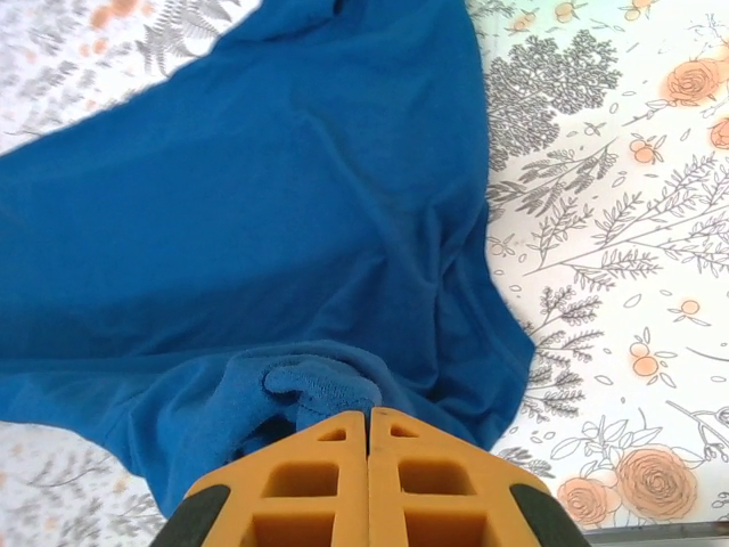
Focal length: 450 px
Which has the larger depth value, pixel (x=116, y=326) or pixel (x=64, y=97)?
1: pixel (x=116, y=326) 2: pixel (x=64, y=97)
2
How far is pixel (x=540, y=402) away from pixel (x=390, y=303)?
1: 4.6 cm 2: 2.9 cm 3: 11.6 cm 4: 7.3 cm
3
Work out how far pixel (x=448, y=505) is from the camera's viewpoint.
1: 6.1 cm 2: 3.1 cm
1
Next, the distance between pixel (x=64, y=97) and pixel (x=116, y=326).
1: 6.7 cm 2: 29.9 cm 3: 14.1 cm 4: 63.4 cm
2
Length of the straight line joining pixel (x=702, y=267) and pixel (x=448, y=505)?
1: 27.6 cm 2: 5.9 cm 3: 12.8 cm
1
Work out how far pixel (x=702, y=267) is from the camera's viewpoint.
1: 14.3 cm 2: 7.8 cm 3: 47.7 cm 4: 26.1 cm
4
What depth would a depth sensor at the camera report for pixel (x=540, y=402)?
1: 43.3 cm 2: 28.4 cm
2
